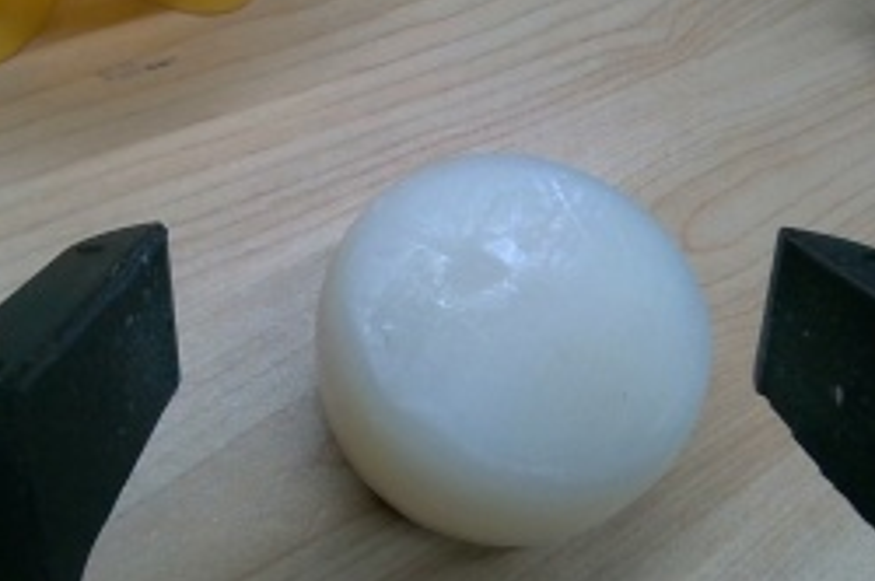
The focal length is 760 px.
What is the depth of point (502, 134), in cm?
18.9
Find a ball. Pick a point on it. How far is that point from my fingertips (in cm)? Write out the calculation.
Where the fingertips would meet: at (464, 268), depth ≈ 11.2 cm
Ball: at (519, 344), depth ≈ 11.4 cm
Ahead = object depth - fingertip depth = 11.4 - 11.2 = 0.2 cm
Right of the fingertips ≈ 0.9 cm
Down from the fingertips ≈ 1.2 cm
Distance = √(ahead² + right² + down²) = √(0.2² + 0.9² + 1.2²) = 1.5 cm
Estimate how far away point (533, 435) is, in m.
0.110
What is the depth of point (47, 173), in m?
0.168
